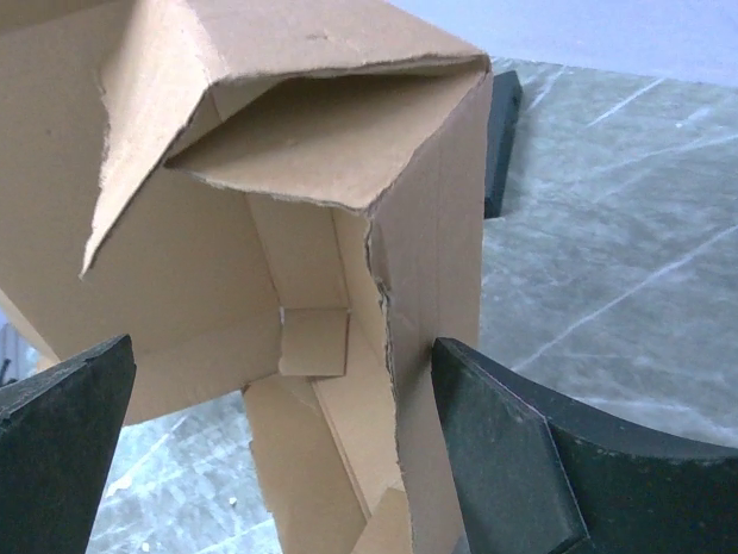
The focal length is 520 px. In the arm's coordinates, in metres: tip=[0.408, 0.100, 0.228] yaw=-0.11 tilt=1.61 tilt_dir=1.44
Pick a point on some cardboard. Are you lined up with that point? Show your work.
Cardboard: at (50, 106)
Going straight down, the gripper lands at: (508, 546)
Error right in the image ≈ -0.121 m
Error up in the image ≈ 0.172 m
Image right, in the arm's axes = (cos(yaw), sin(yaw)) = (cos(-0.11), sin(-0.11)) = (0.994, -0.110)
Image up, in the arm's axes = (-sin(yaw), cos(yaw)) = (0.110, 0.994)
Move = error right × image right + error up × image up = -0.121 × (0.994, -0.110) + 0.172 × (0.110, 0.994) = (-0.101, 0.184) m
New position = tip + move = (0.408, 0.100) + (-0.101, 0.184) = (0.307, 0.284) m
Length of the move = √((-0.101)² + 0.184²) = 0.210 m
Lined up (within 0.02 m)? 0.210 ≥ 0.02, so no
